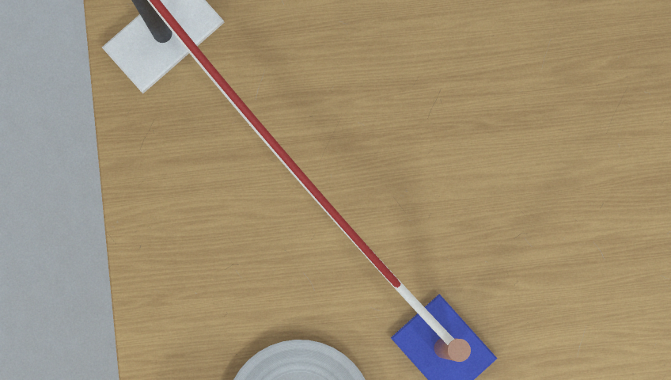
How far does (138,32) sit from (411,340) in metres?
0.46

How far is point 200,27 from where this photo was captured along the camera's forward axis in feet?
5.52

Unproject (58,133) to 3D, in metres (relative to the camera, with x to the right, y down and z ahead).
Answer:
(-0.489, -0.100, 2.620)

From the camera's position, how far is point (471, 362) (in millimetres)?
1648

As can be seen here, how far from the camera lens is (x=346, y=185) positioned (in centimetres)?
168.1

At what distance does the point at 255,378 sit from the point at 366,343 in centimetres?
13.1

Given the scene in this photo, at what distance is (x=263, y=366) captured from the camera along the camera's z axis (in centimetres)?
164.8

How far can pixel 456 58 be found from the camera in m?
1.70

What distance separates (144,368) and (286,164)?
1.076 ft

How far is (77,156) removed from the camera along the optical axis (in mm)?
2616

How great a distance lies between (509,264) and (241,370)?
1.062 ft

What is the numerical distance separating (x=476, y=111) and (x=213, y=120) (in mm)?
300

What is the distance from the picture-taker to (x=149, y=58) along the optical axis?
167.9 cm

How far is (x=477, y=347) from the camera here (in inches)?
64.93

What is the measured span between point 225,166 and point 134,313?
19.4cm

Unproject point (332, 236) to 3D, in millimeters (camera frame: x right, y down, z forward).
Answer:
(-3, 52, 1675)

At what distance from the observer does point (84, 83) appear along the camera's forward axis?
2.63 m

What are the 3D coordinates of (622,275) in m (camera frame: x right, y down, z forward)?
(0.323, 0.097, 1.672)
